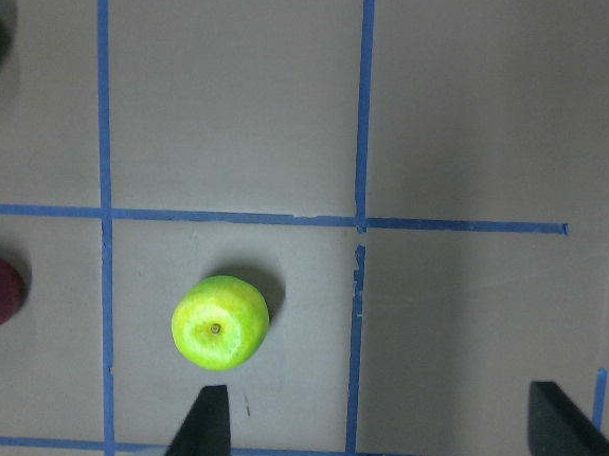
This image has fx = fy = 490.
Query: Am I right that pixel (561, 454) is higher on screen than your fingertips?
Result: No.
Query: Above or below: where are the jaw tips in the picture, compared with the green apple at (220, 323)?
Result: Below.
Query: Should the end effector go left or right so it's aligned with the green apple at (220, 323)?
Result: left
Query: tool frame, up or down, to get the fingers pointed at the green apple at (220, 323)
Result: Down.
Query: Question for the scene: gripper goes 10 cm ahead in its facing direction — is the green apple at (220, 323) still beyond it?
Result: Yes.
